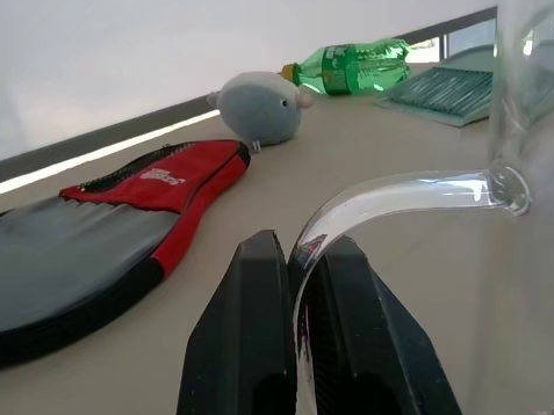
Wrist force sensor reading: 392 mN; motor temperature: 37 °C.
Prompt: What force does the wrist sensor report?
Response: The wrist sensor reports a force of 392 mN.

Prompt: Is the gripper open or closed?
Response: Closed on a handle.

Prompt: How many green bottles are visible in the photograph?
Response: One green bottle.

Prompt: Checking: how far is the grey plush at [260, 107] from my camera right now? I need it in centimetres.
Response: 42.7cm

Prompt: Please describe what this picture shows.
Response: Two black gripper fingers hold the curved handle of a transparent vessel above a pale surface on which a red, grey and black case, a plush toy, a bottle and a dustpan-like item are lying.

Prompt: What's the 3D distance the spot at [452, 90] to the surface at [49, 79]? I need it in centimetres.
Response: 51.4cm

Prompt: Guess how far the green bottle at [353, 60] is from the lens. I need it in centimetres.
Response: 56.5cm

